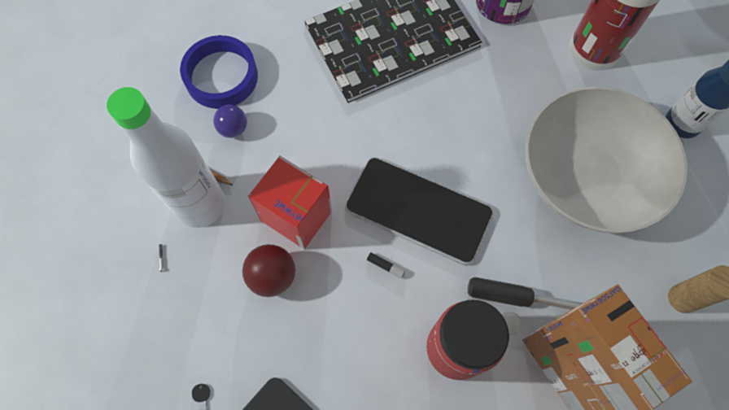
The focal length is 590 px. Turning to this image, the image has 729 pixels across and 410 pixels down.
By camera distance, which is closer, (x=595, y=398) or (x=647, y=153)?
(x=595, y=398)

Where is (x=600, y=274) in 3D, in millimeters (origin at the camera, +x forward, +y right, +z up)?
(666, 265, -78)

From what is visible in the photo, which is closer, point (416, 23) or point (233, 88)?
point (233, 88)

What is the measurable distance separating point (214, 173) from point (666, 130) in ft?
1.721

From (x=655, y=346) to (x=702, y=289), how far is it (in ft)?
0.576

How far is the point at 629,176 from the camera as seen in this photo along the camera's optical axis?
0.702 meters

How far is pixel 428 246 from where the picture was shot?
0.669 m

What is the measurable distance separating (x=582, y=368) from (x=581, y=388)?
40mm

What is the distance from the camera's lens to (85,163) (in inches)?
28.08

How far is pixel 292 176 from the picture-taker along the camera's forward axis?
619mm

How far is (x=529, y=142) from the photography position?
0.677 metres

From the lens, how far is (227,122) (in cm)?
69.1

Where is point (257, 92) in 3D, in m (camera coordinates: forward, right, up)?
(0.747, -0.135, 0.142)

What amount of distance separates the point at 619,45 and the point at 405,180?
0.995 feet

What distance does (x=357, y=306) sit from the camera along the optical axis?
65.3cm

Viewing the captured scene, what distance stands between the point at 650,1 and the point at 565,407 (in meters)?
0.441

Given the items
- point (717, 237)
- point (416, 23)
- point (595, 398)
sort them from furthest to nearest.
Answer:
point (416, 23), point (717, 237), point (595, 398)

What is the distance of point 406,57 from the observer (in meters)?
0.754

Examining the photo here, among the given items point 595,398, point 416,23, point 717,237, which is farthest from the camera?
point 416,23

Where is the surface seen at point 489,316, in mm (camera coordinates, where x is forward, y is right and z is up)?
(538, 113, -101)

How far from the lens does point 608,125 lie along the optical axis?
28.14 inches

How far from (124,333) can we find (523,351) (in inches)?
16.98

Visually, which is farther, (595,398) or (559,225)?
(559,225)
